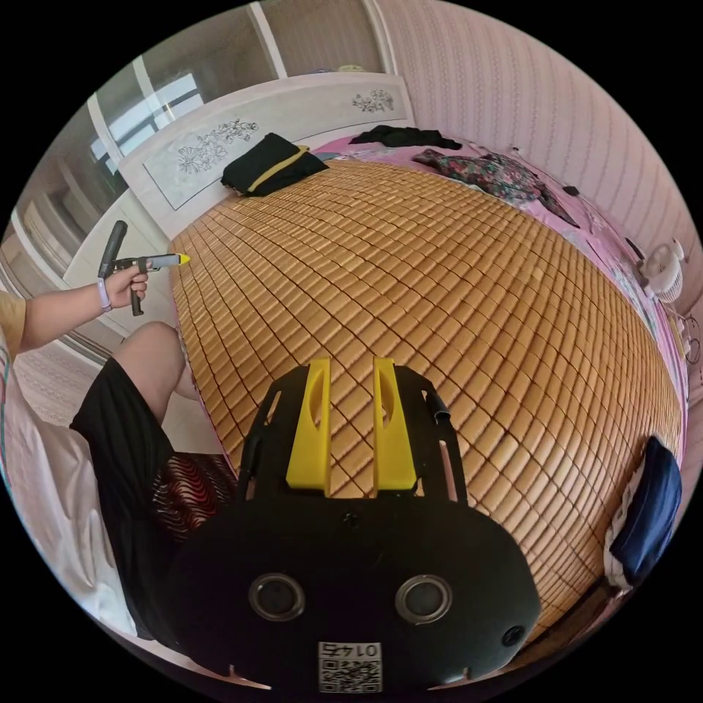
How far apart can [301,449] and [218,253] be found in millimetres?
616

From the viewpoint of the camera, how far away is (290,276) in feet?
1.141

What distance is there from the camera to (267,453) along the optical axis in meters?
0.066

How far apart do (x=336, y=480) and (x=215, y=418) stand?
0.194 m

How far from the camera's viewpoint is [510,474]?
0.545 feet

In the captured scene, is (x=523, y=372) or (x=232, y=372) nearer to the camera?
(x=523, y=372)

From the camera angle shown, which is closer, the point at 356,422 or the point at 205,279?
the point at 356,422

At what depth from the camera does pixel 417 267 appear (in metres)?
0.310

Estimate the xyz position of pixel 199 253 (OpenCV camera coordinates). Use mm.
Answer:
(-474, -329, 500)

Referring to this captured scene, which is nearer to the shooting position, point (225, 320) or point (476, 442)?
point (476, 442)

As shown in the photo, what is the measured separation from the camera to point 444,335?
253mm

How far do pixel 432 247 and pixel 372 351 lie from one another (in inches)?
9.35

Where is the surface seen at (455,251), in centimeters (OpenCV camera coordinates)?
(19.0, -19.2, 31.6)

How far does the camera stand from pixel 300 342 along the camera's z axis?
283mm

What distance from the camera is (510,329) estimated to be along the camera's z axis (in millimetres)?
239

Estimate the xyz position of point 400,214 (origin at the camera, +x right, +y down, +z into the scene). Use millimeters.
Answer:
(114, -321, 389)

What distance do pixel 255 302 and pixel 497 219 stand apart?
56.9 cm

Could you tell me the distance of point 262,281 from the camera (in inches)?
14.09

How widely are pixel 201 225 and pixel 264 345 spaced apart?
822 mm

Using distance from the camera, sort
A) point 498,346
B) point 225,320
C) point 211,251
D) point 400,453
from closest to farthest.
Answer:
point 400,453
point 498,346
point 225,320
point 211,251

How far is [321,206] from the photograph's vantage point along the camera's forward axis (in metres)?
0.458

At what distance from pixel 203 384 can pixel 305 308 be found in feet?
0.682

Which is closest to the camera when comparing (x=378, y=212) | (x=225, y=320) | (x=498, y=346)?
(x=498, y=346)
